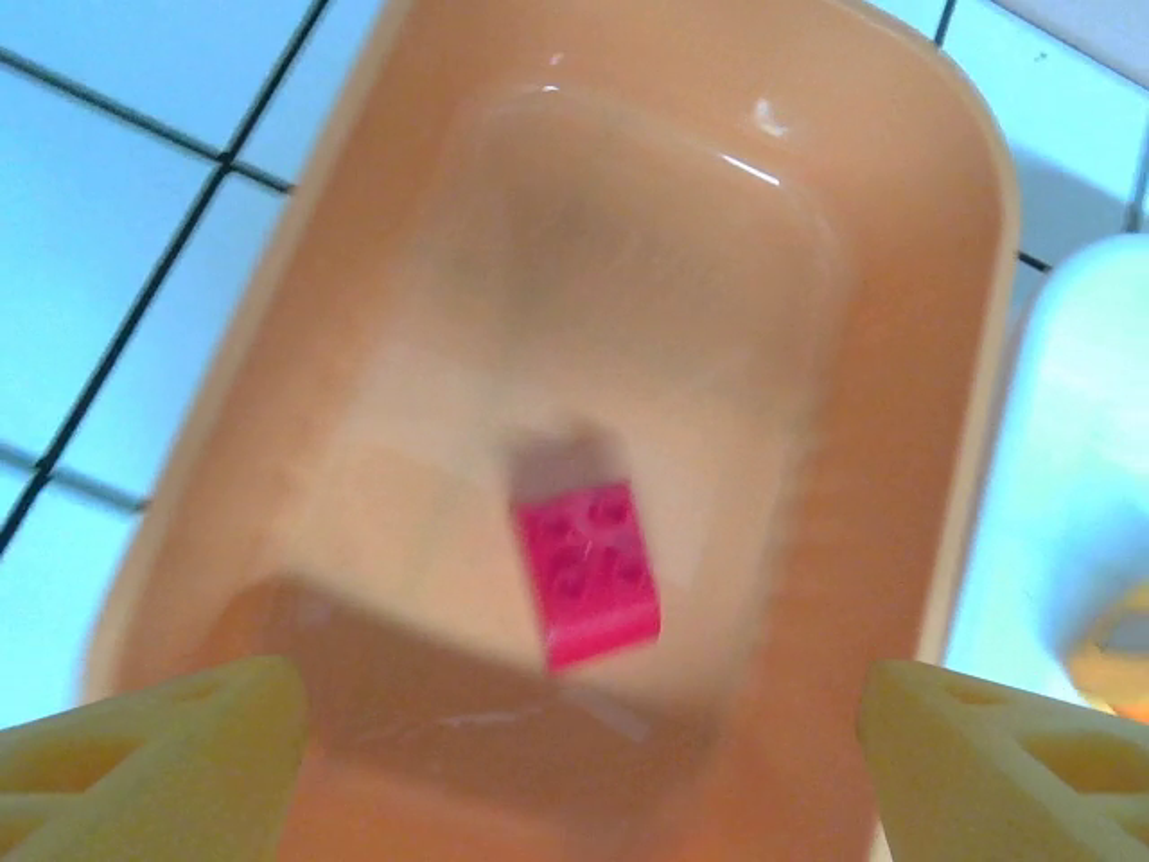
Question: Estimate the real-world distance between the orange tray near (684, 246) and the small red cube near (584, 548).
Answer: 10.6 centimetres

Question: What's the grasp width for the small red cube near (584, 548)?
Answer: 3.1 centimetres

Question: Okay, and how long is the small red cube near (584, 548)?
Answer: 4.6 centimetres

